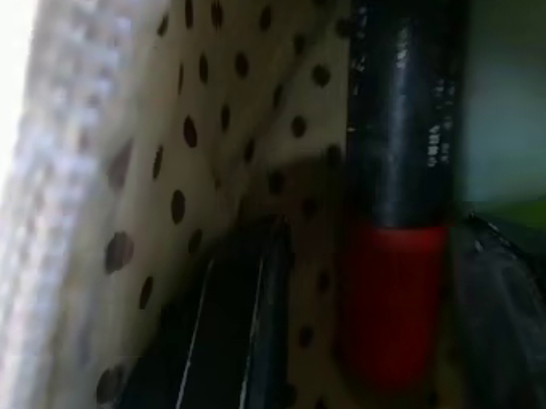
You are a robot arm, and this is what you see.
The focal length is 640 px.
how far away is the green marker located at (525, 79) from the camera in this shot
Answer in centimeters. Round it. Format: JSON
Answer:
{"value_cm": 10}
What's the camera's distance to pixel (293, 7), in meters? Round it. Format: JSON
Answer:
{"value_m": 0.10}
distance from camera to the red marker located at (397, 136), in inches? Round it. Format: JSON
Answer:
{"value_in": 4}
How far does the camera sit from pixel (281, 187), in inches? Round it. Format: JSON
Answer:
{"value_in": 4}
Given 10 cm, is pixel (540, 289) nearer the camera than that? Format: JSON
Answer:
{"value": true}
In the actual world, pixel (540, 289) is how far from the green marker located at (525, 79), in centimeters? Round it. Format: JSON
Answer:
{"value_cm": 4}
